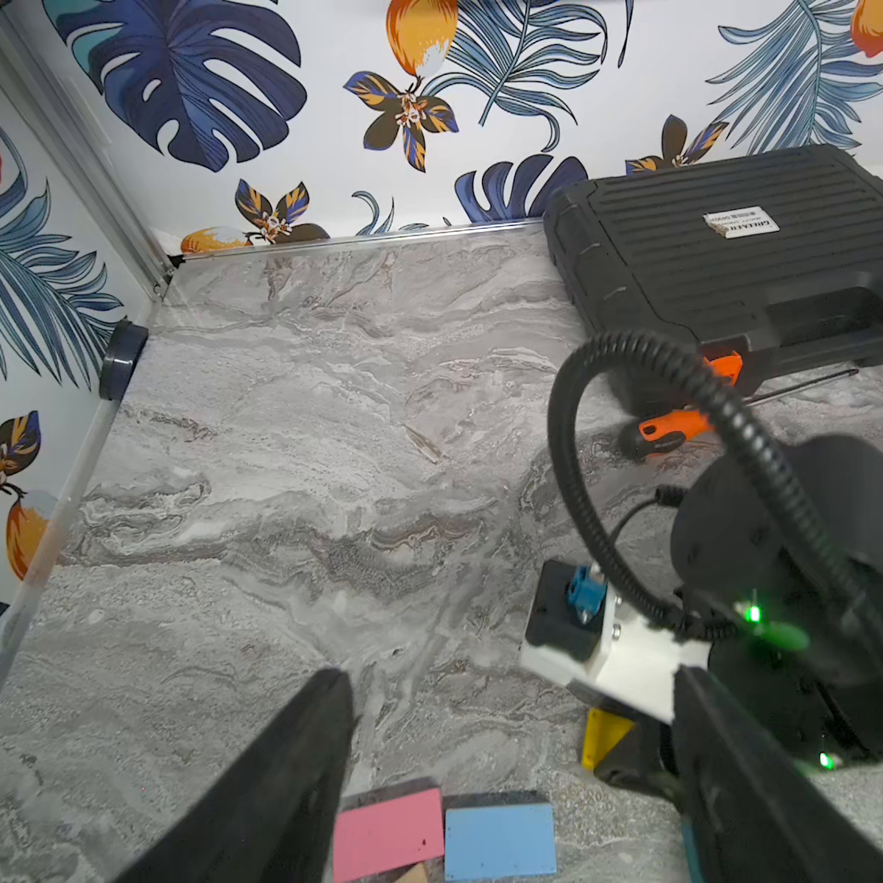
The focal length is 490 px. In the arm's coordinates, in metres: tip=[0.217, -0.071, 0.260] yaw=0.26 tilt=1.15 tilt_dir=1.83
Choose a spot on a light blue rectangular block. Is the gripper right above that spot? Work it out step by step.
Light blue rectangular block: pixel (499, 837)
Spot straight below the gripper: (512, 799)
Gap right in the picture ≈ -0.008 m
Gap up in the picture ≈ -0.018 m
Picture right, in the arm's axes = (cos(yaw), sin(yaw)) = (cos(0.26), sin(0.26)) = (0.966, 0.257)
Picture up, in the arm's axes = (-sin(yaw), cos(yaw)) = (-0.257, 0.966)
Move = gap right * picture right + gap up * picture up = -0.008 * (0.966, 0.257) + (-0.018) * (-0.257, 0.966) = (-0.003, -0.019) m
Target = tip + move = (0.217, -0.071) + (-0.003, -0.019) = (0.214, -0.090) m
Distance to move = sqrt((-0.003)^2 + (-0.019)^2) = 0.019 m
Lined up (within 0.02 m)? 0.019 < 0.02, so yes
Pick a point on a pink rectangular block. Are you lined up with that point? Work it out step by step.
Pink rectangular block: pixel (388, 832)
Spot straight below the gripper: (512, 799)
Gap right in the picture ≈ -0.070 m
Gap up in the picture ≈ -0.014 m
Picture right, in the arm's axes = (cos(yaw), sin(yaw)) = (cos(0.26), sin(0.26)) = (0.966, 0.257)
Picture up, in the arm's axes = (-sin(yaw), cos(yaw)) = (-0.257, 0.966)
Move = gap right * picture right + gap up * picture up = -0.070 * (0.966, 0.257) + (-0.014) * (-0.257, 0.966) = (-0.064, -0.032) m
Target = tip + move = (0.217, -0.071) + (-0.064, -0.032) = (0.153, -0.103) m
Distance to move = sqrt((-0.064)^2 + (-0.032)^2) = 0.072 m
Lined up (within 0.02 m)? 0.072 >= 0.02, so no
